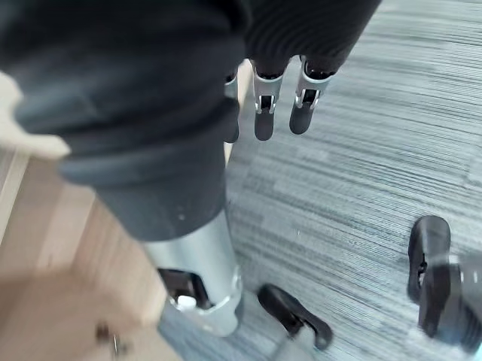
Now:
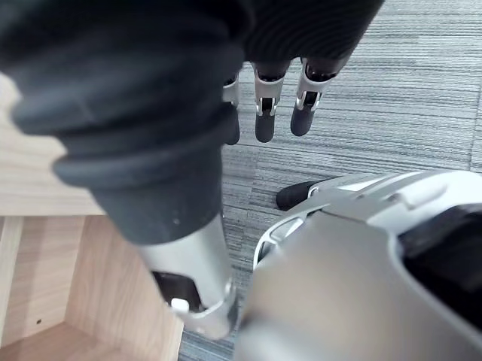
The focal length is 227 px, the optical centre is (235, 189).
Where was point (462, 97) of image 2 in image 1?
[473, 111]
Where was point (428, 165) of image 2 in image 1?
[421, 175]
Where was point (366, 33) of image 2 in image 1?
[386, 32]
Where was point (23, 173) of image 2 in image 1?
hidden
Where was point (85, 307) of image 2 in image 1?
[89, 254]
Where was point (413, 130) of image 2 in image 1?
[413, 138]
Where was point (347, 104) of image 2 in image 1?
[352, 104]
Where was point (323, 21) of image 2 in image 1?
on the gripper
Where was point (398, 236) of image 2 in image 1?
moved
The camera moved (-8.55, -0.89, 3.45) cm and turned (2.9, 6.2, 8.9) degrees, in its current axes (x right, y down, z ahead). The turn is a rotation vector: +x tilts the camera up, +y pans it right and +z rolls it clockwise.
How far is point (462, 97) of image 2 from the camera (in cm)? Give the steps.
Same point in image 1: (473, 111)
Lens distortion: too large to triangulate
Estimated depth ≈ 50.0 cm
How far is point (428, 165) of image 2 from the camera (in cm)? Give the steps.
Same point in image 1: (421, 175)
Lens distortion: small
With the camera's turn undone = (421, 175) rotated by (-2.9, -6.2, -8.9) degrees = (379, 163)
Shift in x = 379 − 428 = -49 px
Pixels from centre = 379 − 235 = 144 px
Depth = (focal length × move right − pixels from centre × move ahead) ÷ shift = (227 × (-8.55) − 144 × 3.45) ÷ (-49) = (-1940.85 − 496.8) ÷ (-49) = -2437.65 ÷ (-49) = 49.7 cm
